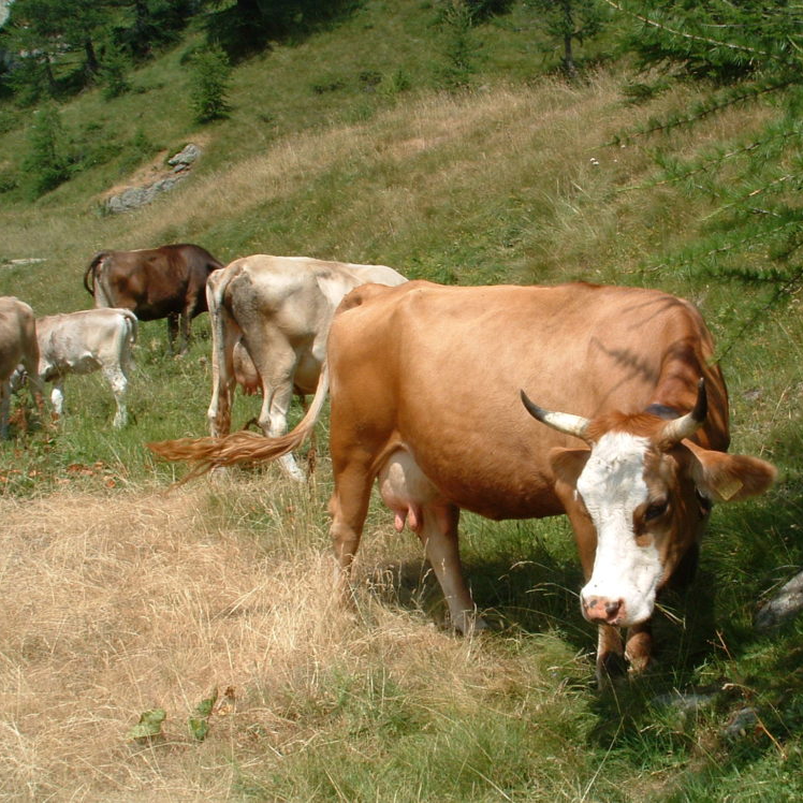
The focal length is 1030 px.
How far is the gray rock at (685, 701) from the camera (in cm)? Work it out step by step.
Endpoints: (653, 701), (714, 703)
True size ≈ 27.1 cm
Size in pixels = sqrt((714 - 653)^2 + (703 - 701)^2) = 61 px
Distance from the camera = focal length * true size / size in pixels = 1030 * 27.1 / 61 = 457.6 cm
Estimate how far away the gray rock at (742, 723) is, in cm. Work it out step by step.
Endpoints: (726, 723), (757, 723)
True size ≈ 12.8 cm
Size in pixels = 757 - 726 = 31 px
Distance from the camera = focal length * true size / size in pixels = 1030 * 12.8 / 31 = 425.3 cm
